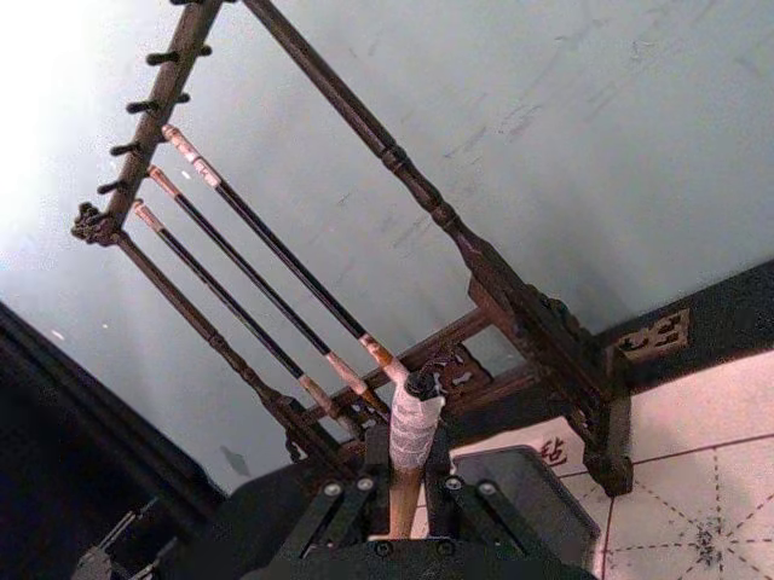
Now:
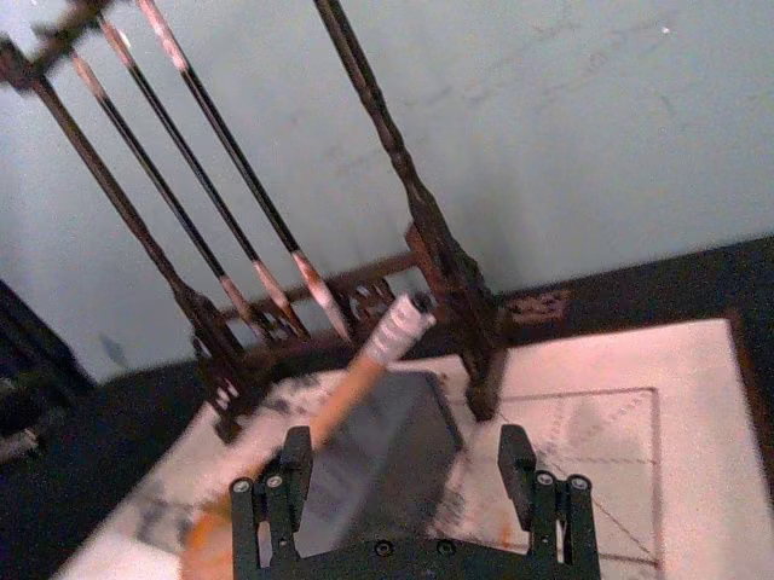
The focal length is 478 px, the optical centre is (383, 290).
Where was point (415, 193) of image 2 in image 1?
[468, 246]
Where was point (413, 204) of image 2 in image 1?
[468, 258]
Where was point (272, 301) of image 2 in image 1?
[353, 391]
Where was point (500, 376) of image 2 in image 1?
[626, 433]
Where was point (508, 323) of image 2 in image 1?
[621, 364]
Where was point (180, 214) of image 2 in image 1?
[247, 321]
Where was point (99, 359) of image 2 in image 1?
[224, 470]
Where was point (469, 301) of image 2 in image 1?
[562, 350]
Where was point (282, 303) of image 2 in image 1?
[363, 392]
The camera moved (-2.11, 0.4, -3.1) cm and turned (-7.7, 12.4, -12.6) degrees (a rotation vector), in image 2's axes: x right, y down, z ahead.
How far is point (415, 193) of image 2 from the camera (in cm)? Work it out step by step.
In image 1: (468, 246)
Lens distortion: small
With the camera's turn undone = (468, 246) rotated by (7.7, -12.4, 12.6) degrees = (380, 190)
Parallax in x = 380 - 415 = -35 px
Pixels from centre = 380 - 383 = -3 px
Depth = (focal length * move right - pixels from centre * move ahead) / parallax = (478 * (-2.11) - (-3) * (-3.1)) / (-35) = (-1008.58 - 9.3) / (-35) = -1017.88 / (-35) = 29.1 cm
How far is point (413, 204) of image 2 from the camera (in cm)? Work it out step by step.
In image 1: (468, 258)
Lens distortion: small
With the camera's turn undone = (468, 258) rotated by (7.7, -12.4, 12.6) degrees = (377, 202)
Parallax in x = 377 - 413 = -36 px
Pixels from centre = 377 - 383 = -6 px
Depth = (focal length * move right - pixels from centre * move ahead) / parallax = (478 * (-2.11) - (-6) * (-3.1)) / (-36) = (-1008.58 - 18.6) / (-36) = -1027.18 / (-36) = 28.5 cm
